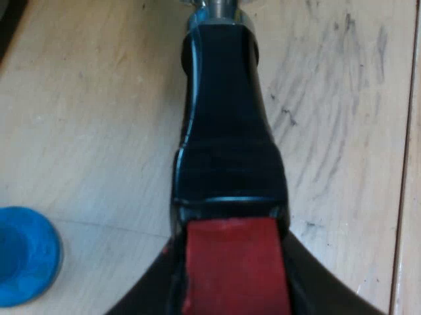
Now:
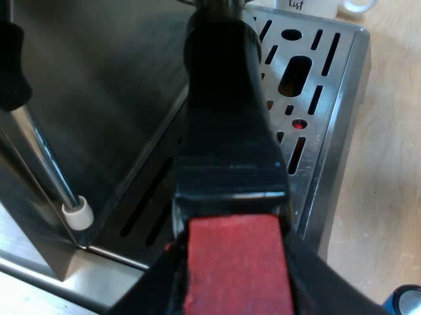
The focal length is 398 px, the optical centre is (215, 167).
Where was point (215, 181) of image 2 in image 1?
moved
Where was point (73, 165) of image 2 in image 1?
out of view
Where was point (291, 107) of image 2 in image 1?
out of view
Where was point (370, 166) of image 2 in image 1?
[74, 19]
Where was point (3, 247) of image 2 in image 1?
out of view
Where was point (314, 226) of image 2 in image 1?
out of view
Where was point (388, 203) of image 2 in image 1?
[83, 68]
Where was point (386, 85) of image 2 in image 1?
out of view
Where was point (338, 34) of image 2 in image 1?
out of view
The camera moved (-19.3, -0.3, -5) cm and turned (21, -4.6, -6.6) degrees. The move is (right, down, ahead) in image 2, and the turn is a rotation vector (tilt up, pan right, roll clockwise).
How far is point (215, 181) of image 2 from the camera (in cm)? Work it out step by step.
Match in image 1: it moved, so can't triangulate
Depth ≈ 9.4 cm
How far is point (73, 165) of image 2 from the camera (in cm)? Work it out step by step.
Match in image 1: out of view, so can't triangulate
Depth ≈ 19.9 cm
